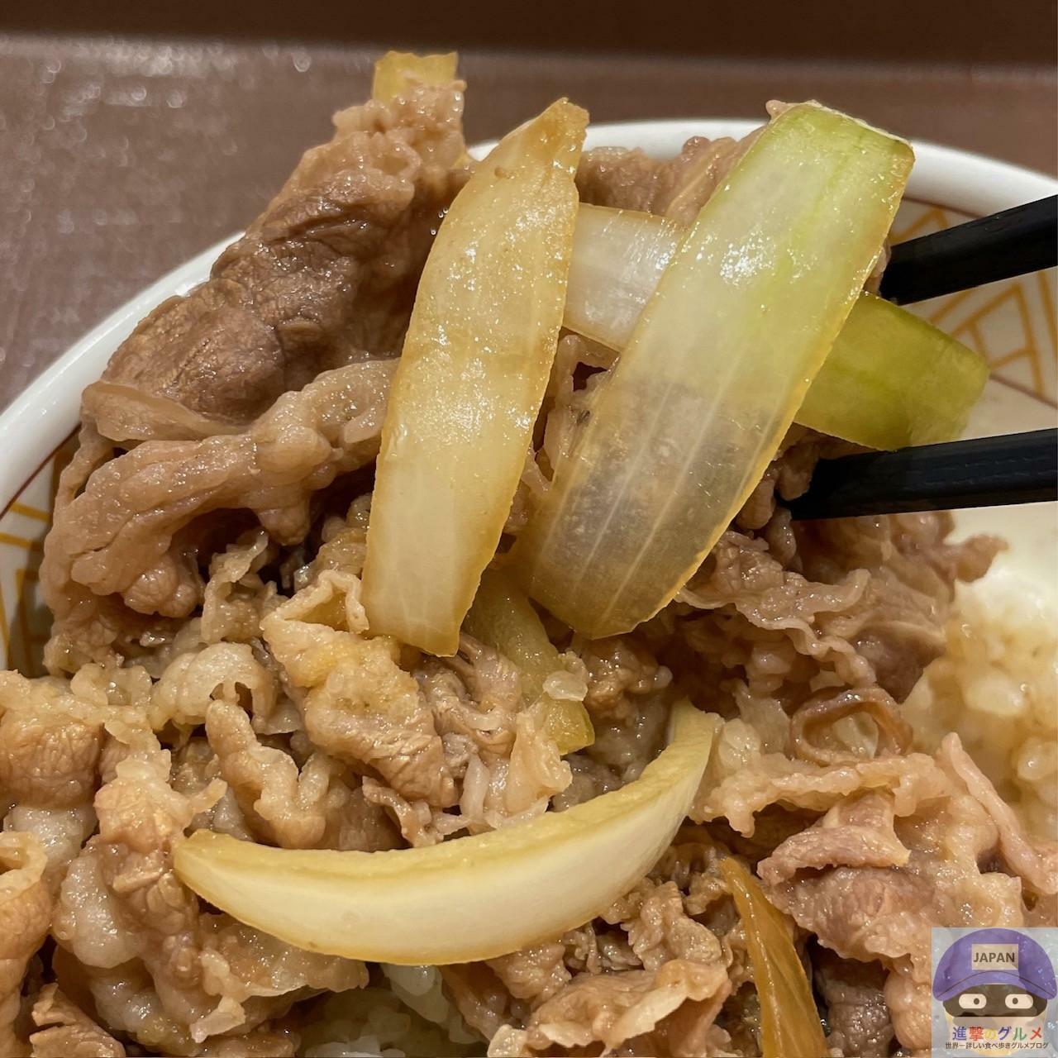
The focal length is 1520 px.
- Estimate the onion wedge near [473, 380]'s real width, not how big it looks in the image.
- 0.5 in
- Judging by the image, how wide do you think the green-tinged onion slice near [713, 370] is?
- 0.6 in
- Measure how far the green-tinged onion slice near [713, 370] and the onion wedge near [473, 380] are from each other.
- 0.8 in
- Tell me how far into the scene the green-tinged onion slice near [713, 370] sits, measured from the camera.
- 5.3 in
